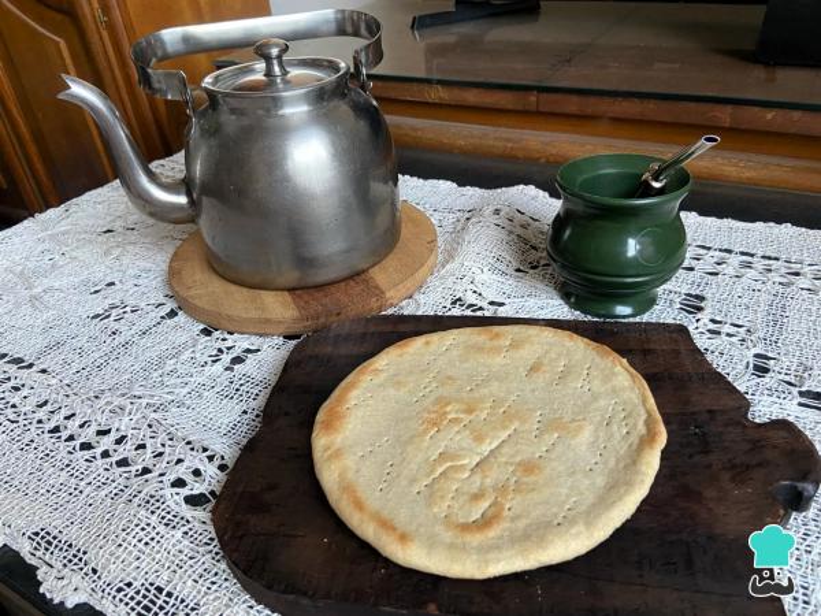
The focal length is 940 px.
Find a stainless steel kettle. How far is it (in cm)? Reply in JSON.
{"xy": [268, 149], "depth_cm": 63.9}
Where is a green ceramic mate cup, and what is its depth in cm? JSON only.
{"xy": [616, 234], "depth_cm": 62.8}
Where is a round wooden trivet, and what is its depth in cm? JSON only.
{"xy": [303, 303], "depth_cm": 68.3}
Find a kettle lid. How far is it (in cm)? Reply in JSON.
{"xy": [275, 71], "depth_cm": 65.7}
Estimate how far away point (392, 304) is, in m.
0.695
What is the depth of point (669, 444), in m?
0.543
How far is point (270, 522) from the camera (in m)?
0.519
